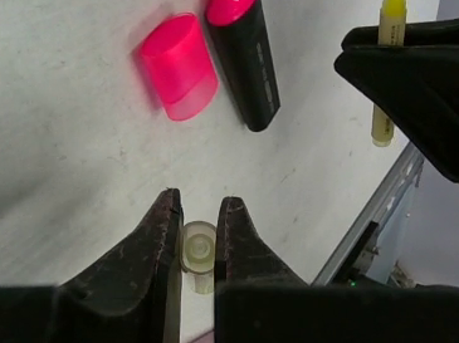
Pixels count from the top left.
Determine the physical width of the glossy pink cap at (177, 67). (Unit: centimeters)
about 2.3 centimeters

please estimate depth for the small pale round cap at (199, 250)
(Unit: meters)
about 0.132 meters

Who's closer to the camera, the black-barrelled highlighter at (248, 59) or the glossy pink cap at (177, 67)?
the glossy pink cap

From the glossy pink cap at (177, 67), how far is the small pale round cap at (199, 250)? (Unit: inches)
about 2.7 inches

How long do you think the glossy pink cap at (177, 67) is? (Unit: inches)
about 1.3 inches

